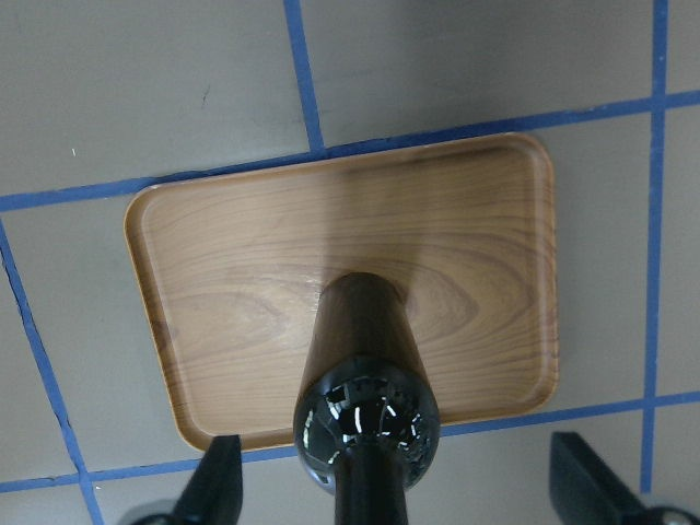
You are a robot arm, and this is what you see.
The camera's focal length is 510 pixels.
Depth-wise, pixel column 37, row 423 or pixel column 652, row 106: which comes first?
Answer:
pixel column 652, row 106
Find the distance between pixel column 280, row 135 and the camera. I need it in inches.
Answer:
14.1
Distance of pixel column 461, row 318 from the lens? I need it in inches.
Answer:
15.7
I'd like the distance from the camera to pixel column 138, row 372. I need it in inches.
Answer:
16.1
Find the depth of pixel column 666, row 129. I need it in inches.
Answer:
14.3
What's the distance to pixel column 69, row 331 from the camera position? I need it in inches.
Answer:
15.7
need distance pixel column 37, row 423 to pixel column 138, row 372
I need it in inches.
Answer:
4.0
